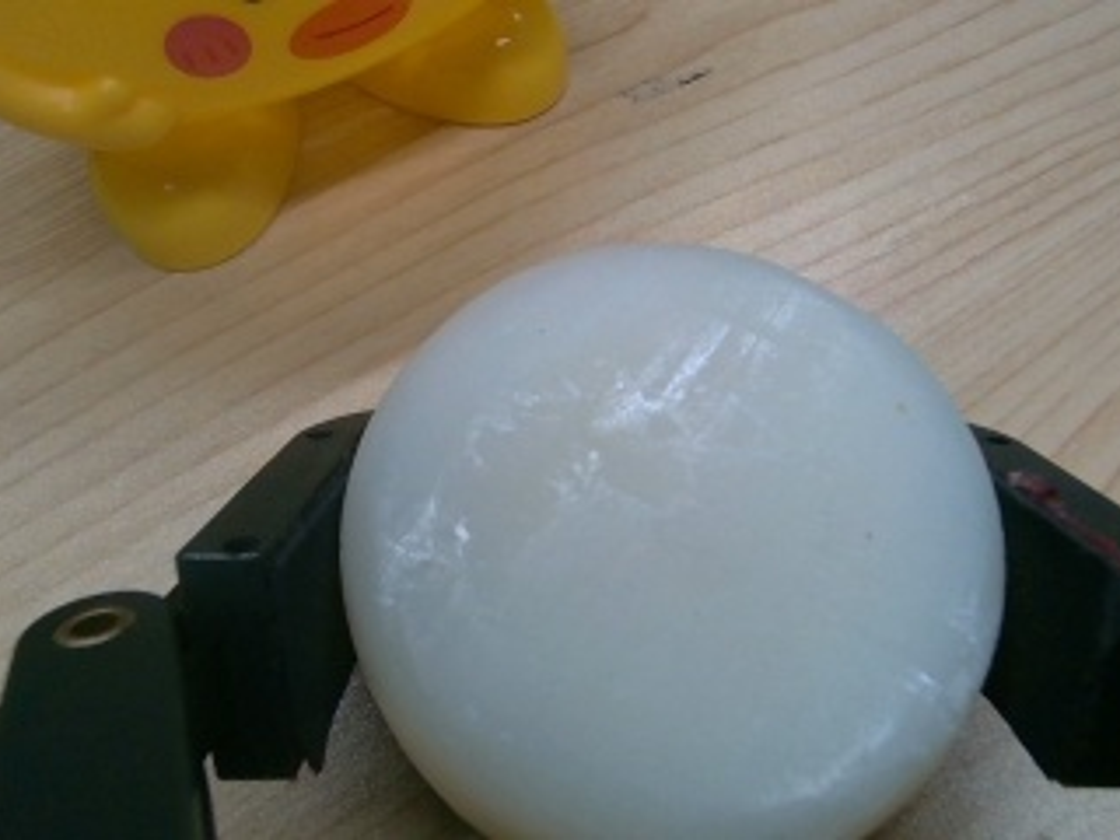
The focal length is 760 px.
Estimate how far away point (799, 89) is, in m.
0.147
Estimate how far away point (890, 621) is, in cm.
6.0
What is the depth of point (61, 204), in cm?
13.7
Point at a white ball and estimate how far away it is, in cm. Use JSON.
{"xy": [677, 540], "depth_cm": 6.0}
